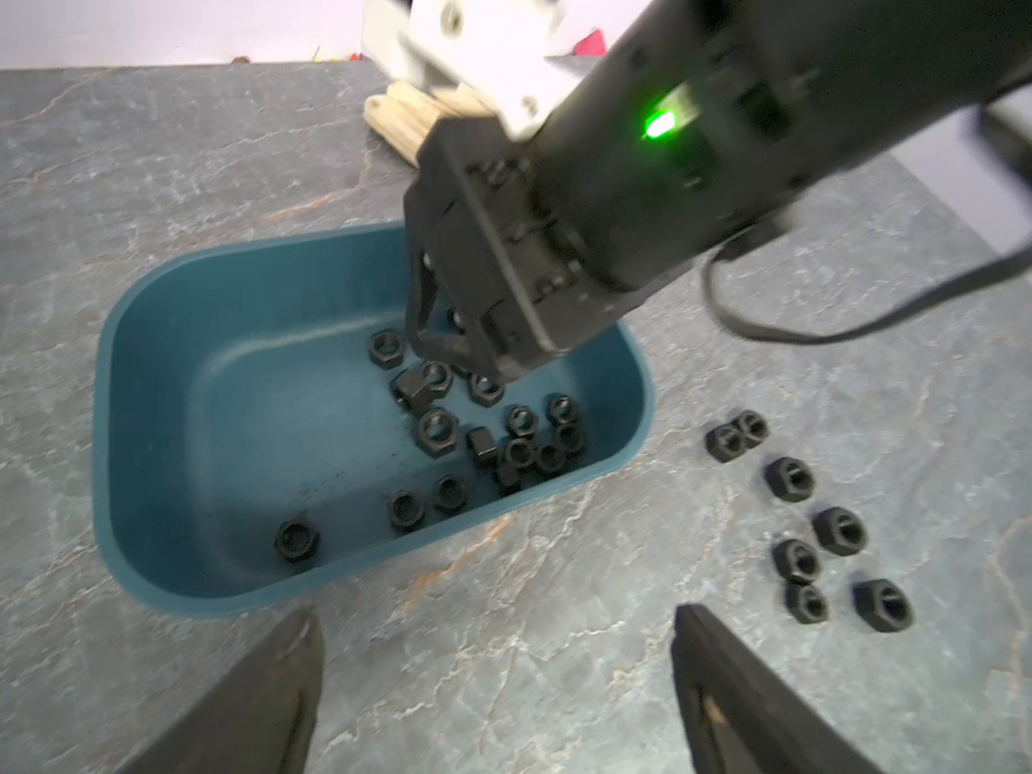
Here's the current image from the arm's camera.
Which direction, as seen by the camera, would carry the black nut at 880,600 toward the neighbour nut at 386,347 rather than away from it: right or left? left
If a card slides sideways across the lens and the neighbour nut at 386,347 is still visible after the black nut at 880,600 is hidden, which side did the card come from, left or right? right
